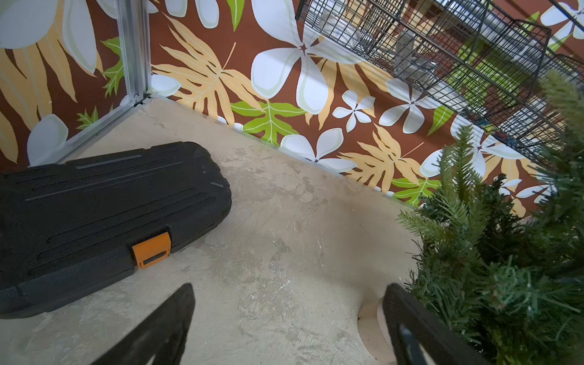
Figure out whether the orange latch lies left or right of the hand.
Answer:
left
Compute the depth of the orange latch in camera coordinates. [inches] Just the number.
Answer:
9.5
